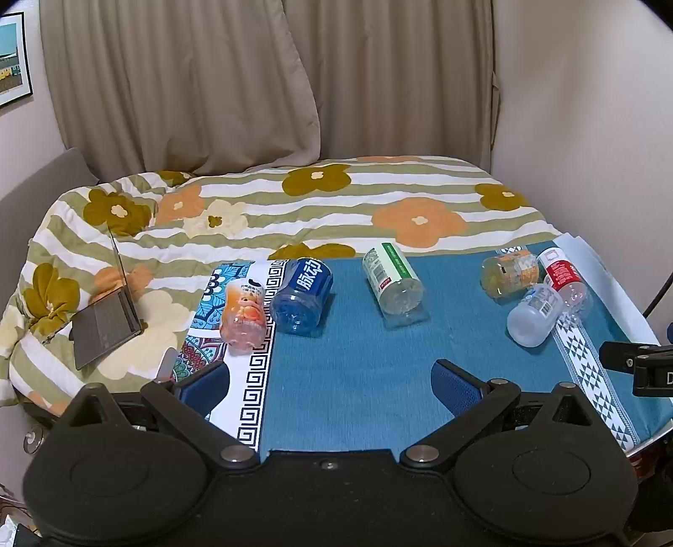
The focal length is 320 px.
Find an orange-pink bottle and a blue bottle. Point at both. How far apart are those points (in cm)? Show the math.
Orange-pink bottle: pixel (244, 316), depth ≈ 35.5 cm
Blue bottle: pixel (301, 296), depth ≈ 37.2 cm
Offset in the image plane ≈ 6.9 cm
Depth offset = 37.2 - 35.5 = 1.7 cm
Distance = √(offset in the image plane² + depth offset²) = √(6.9² + 1.7²) = 7.1 cm
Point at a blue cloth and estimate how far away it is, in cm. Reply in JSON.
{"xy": [345, 370], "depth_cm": 35.8}
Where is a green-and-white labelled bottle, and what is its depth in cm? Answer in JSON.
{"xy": [390, 279], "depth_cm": 37.9}
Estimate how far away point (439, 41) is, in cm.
102.2
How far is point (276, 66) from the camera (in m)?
1.022
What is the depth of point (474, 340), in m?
0.370
